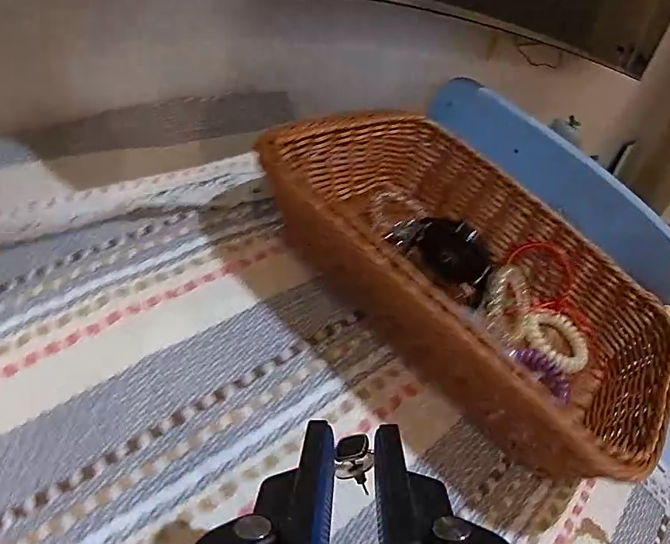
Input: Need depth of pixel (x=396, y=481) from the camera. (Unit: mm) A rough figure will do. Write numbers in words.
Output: Ninety-two millimetres.
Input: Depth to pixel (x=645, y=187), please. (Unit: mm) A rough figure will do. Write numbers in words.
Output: One thousand seven hundred eighty-four millimetres.
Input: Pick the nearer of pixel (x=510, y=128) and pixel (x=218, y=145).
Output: Pixel (x=218, y=145).
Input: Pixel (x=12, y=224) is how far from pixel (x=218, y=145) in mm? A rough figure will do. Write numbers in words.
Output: One hundred seventy-one millimetres.
